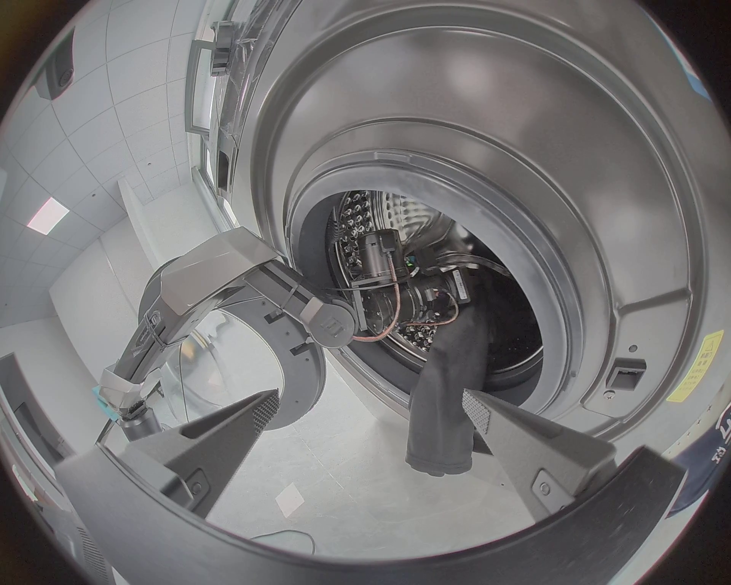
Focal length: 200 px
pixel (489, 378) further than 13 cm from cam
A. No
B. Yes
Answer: B.
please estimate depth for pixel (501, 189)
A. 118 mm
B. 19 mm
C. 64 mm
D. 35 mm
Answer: C.
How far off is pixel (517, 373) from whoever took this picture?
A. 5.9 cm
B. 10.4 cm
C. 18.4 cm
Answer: C.
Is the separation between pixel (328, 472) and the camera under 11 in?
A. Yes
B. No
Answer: B.
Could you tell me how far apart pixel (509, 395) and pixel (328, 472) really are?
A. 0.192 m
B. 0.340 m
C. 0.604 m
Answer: C.
